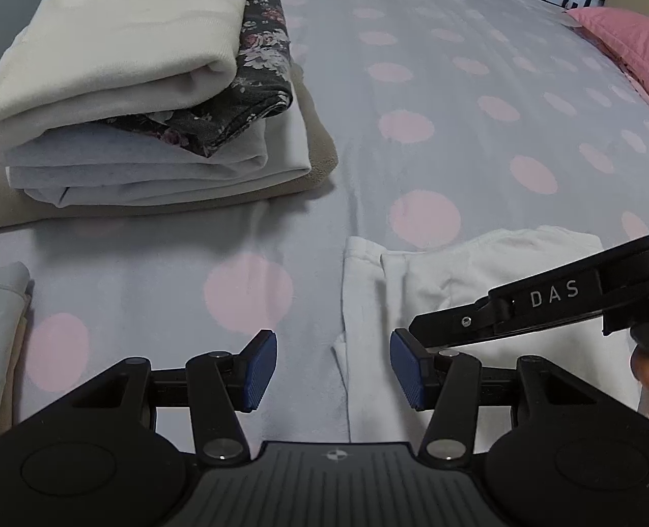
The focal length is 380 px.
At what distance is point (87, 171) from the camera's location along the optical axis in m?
0.263

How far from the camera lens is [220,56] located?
0.646 ft

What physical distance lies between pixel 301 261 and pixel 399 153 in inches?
7.36

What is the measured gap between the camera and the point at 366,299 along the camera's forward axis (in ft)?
0.983

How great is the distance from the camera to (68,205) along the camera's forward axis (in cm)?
31.1

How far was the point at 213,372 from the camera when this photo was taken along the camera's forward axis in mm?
93

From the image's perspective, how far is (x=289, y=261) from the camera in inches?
12.60

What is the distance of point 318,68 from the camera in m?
0.526

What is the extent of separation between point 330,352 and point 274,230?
12.3 cm

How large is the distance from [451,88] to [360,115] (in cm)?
18.5

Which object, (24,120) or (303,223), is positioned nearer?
(24,120)

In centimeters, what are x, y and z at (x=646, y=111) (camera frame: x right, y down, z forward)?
(79.9, -37.6, 64.3)

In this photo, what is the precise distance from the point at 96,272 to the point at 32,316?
8.1 centimetres

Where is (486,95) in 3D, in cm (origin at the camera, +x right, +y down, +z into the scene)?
(25.7, -26.7, 52.9)

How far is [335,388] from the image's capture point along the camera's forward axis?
10.37 inches

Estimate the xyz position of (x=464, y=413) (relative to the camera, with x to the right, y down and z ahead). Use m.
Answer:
(0.029, 0.031, 0.071)

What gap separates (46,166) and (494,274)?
0.380m

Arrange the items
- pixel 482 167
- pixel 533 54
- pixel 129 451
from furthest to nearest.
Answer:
1. pixel 533 54
2. pixel 482 167
3. pixel 129 451

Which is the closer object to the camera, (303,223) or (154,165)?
(154,165)

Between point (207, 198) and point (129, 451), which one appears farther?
point (207, 198)

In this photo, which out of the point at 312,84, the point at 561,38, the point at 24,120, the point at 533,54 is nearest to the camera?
the point at 24,120

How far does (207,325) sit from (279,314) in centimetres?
5.8

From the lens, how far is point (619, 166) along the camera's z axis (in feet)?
1.540
